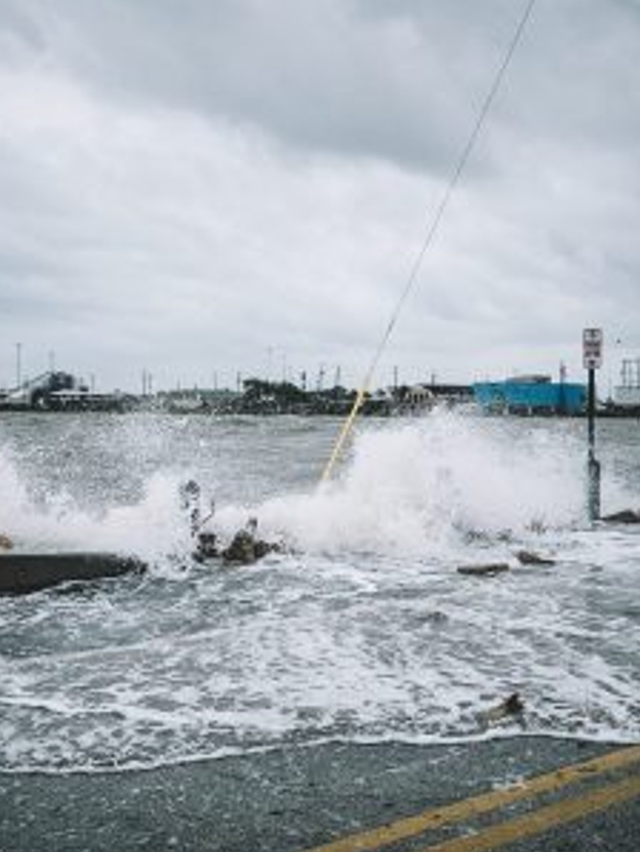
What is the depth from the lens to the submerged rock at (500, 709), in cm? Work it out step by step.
Edges: (484, 719), (523, 700)
Physical size across the view: about 24.3 cm
Size in pixels = sqrt((523 - 484)^2 + (719 - 700)^2) = 43 px
Focal length: about 810 px
Distance from the camera = focal length * physical size / size in pixels = 810 * 24.3 / 43 = 457.7 cm
